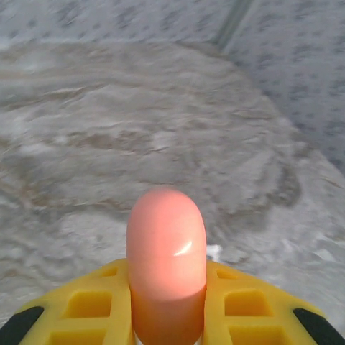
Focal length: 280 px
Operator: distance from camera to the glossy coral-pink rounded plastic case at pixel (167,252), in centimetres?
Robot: approximately 7.1 cm
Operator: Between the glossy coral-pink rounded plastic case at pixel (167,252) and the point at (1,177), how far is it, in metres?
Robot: approximately 0.272 m
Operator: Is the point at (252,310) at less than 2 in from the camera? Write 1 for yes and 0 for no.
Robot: 0
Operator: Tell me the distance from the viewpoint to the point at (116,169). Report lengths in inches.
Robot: approximately 13.8 in
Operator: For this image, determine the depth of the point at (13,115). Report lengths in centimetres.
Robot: approximately 33.0 cm
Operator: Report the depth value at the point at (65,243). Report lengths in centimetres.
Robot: approximately 27.0 cm
